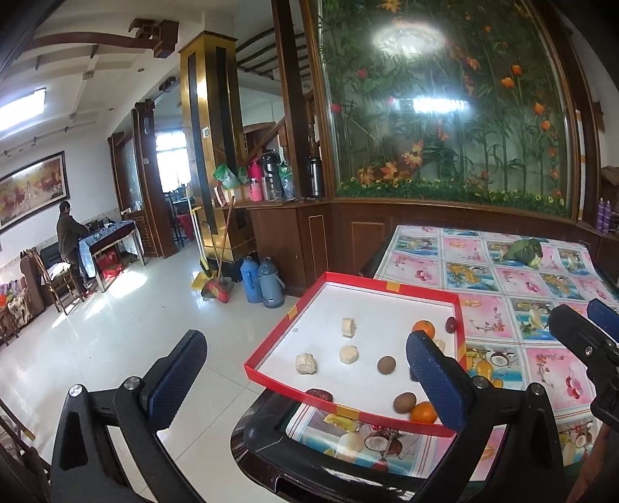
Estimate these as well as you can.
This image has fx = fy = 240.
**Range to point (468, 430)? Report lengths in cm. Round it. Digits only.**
4

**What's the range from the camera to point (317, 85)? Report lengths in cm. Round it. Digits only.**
130

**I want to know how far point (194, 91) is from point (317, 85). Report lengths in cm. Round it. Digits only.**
125

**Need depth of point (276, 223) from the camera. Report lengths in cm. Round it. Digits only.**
169

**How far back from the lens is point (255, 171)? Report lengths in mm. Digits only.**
1906

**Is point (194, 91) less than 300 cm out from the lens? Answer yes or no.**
yes

